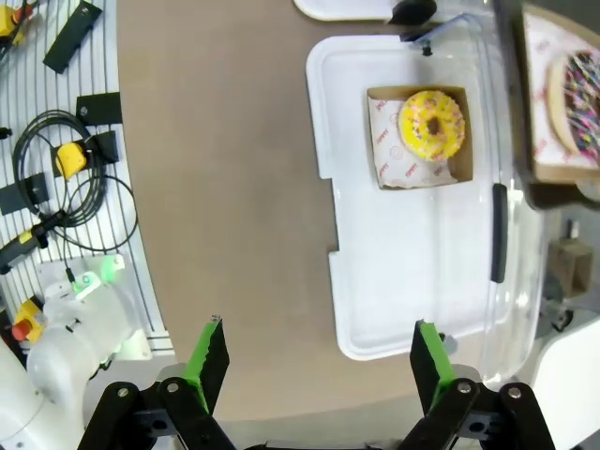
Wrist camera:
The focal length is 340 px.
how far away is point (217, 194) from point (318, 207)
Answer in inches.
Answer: The distance is about 5 inches.
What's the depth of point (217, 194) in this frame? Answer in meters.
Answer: About 0.44 meters from the camera.
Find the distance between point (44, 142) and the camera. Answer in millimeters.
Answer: It's about 525 millimeters away.
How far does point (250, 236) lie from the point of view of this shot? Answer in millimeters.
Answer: About 460 millimeters from the camera.
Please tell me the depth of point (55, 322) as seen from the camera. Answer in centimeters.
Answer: 45 centimeters, roughly.
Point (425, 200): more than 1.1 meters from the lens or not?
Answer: No.
